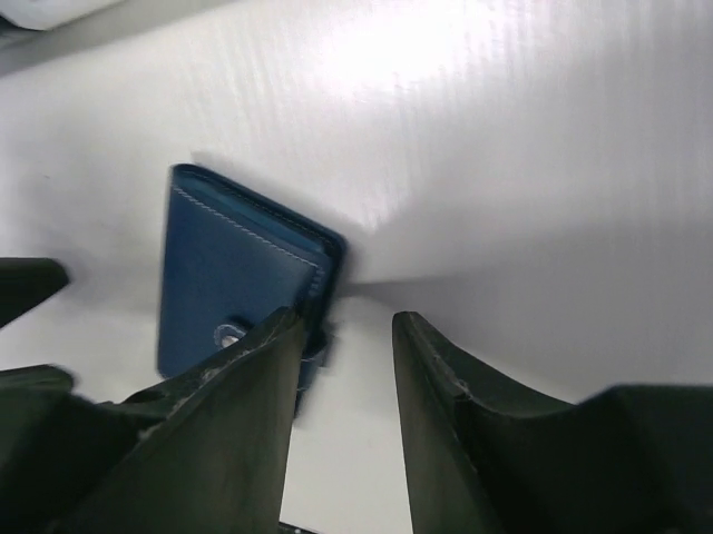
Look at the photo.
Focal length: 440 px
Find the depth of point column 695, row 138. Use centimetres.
10.2 centimetres from the camera.

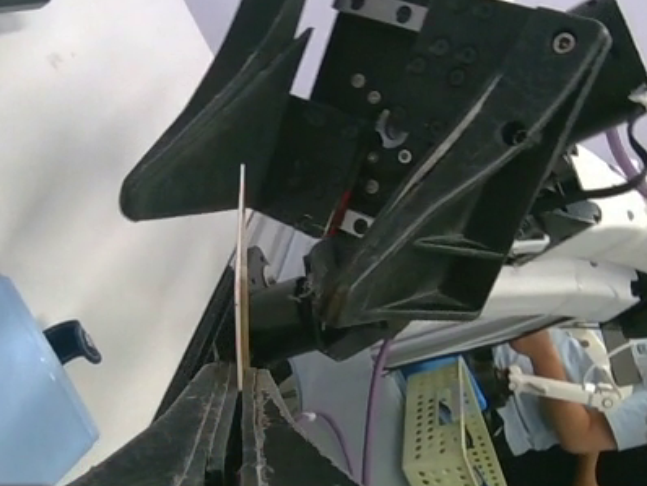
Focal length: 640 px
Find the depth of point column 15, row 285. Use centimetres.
31.3 centimetres from the camera.

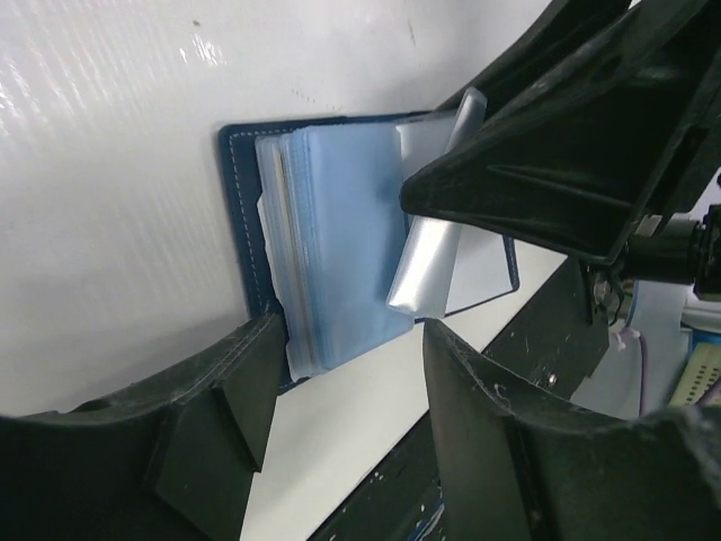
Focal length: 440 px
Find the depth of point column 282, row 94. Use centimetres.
16.6 centimetres from the camera.

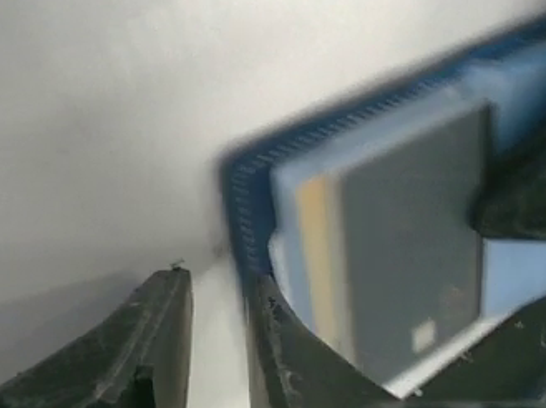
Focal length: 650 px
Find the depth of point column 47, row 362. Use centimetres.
8.8 centimetres from the camera.

